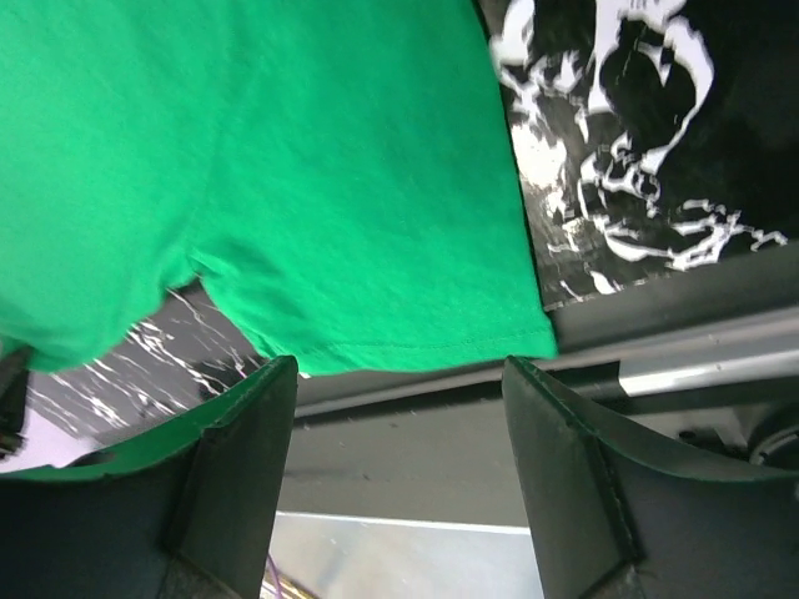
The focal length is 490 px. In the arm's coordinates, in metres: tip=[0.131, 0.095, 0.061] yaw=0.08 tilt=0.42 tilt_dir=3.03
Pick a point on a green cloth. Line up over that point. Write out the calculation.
Green cloth: at (301, 155)
Spot straight below the gripper: (457, 260)
Gap right in the picture ≈ -0.062 m
Gap up in the picture ≈ 0.032 m
Picture right, in the arm's axes = (cos(yaw), sin(yaw)) = (cos(0.08), sin(0.08)) = (0.997, 0.080)
Picture up, in the arm's axes = (-sin(yaw), cos(yaw)) = (-0.080, 0.997)
Move = gap right * picture right + gap up * picture up = -0.062 * (0.997, 0.080) + 0.032 * (-0.080, 0.997) = (-0.064, 0.027) m
Target = tip + move = (0.131, 0.095) + (-0.064, 0.027) = (0.067, 0.122) m
Length of the move = sqrt((-0.064)^2 + 0.027^2) = 0.069 m
Lined up to begin with (within 0.02 m)? 0.069 >= 0.02, so no
